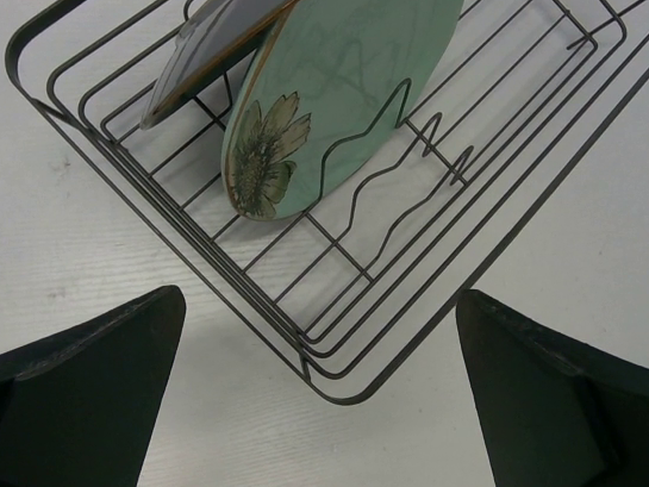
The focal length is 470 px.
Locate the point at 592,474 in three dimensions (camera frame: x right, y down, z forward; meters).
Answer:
(0.042, 0.036, 0.071)

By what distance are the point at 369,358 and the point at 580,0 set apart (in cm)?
38.6

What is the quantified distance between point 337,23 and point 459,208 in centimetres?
20.3

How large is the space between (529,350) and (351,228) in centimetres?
26.6

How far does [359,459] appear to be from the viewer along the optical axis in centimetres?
34.1

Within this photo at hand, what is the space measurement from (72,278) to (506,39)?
0.40 meters

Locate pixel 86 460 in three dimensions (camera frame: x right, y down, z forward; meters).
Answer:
(-0.048, 0.044, 0.094)

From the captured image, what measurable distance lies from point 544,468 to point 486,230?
0.31m

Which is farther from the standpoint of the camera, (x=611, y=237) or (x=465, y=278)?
(x=611, y=237)

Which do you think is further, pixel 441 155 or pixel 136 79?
pixel 441 155

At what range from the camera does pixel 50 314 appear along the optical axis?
31.4 cm

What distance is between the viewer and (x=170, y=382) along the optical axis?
32.3 centimetres

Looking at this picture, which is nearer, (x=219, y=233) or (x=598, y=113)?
(x=219, y=233)

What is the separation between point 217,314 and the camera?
0.33 meters

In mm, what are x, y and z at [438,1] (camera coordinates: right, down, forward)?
(67, -142, 271)

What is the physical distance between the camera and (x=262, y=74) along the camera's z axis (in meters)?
0.19

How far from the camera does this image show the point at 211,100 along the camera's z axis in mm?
347

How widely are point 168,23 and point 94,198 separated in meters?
0.14

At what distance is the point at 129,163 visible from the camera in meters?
0.33

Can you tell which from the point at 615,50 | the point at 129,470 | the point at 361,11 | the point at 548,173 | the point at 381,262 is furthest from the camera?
the point at 615,50

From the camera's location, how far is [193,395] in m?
0.33

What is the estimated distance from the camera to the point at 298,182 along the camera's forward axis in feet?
1.02

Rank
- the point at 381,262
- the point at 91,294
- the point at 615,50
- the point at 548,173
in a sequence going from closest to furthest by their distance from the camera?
the point at 91,294, the point at 381,262, the point at 548,173, the point at 615,50
